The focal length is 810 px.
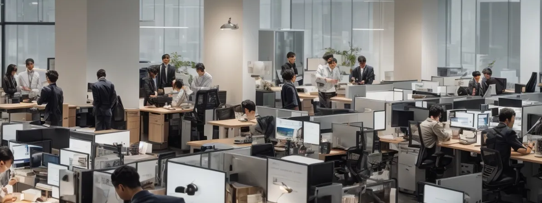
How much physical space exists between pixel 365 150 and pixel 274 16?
52.4 feet

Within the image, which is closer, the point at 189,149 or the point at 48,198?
the point at 48,198

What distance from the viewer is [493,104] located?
38.7 ft

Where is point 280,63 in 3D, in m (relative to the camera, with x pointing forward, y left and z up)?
(23.01, -0.27, 1.09)

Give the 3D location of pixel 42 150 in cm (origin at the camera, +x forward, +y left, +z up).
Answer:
(786, 214, -46)

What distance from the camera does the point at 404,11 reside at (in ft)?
60.8

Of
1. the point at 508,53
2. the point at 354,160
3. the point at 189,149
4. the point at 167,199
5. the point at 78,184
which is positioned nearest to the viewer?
the point at 167,199

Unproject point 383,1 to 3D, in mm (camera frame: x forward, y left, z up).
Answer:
(22173, -3106, 2770)

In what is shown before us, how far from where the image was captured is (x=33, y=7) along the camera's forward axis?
20749 mm

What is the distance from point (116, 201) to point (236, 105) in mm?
7282

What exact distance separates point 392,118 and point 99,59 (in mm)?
5329

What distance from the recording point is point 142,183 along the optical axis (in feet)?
20.6

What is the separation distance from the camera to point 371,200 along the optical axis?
20.1ft

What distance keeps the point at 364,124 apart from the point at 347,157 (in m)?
1.40

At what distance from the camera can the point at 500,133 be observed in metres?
9.02

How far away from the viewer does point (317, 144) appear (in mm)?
9738

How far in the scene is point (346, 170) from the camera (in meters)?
9.24

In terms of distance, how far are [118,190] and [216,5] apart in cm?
1143

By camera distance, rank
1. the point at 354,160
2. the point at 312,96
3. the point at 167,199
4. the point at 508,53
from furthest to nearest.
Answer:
the point at 508,53
the point at 312,96
the point at 354,160
the point at 167,199

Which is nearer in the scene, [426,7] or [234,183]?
[234,183]

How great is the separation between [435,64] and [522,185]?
952cm

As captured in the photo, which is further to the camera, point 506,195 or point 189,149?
point 189,149

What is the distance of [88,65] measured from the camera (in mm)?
13593
